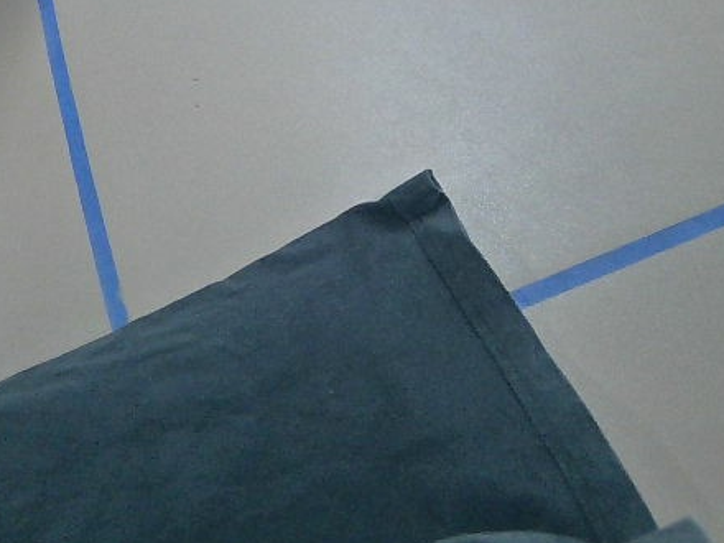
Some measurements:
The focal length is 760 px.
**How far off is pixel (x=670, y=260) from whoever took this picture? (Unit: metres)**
0.354 m

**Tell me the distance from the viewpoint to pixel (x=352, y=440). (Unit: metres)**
0.330 m

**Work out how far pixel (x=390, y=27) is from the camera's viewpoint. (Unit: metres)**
0.444 m

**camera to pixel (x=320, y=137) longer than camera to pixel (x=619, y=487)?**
yes

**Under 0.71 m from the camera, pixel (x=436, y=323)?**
yes

